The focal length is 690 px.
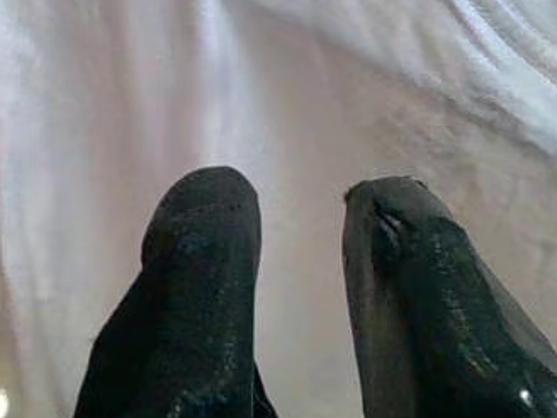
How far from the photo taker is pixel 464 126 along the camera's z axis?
22.6cm

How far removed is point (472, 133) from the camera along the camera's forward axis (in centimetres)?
22.7

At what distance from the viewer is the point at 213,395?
6.2 cm

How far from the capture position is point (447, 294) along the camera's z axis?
7.0 centimetres

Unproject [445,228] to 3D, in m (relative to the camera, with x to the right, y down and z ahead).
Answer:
(0.019, 0.002, 0.079)

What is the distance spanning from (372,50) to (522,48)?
47mm

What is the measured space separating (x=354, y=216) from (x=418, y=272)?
21 millimetres

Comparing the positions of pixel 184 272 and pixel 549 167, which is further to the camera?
pixel 549 167

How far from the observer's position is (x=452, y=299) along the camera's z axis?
69 millimetres

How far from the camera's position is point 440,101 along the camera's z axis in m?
0.22

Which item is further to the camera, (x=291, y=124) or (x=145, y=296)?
(x=291, y=124)

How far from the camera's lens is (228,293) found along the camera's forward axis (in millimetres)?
71

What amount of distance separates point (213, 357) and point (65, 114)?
0.832 ft

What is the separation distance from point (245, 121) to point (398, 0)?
82mm

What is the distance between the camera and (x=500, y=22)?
0.21 m

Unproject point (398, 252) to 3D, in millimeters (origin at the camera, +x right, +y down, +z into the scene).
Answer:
(13, 5, 77)

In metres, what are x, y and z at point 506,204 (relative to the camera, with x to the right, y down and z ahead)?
(0.076, -0.002, 0.235)

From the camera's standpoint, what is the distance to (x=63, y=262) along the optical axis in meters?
0.34

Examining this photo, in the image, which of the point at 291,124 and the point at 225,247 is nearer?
the point at 225,247

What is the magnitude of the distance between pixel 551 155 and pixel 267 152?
0.348 ft
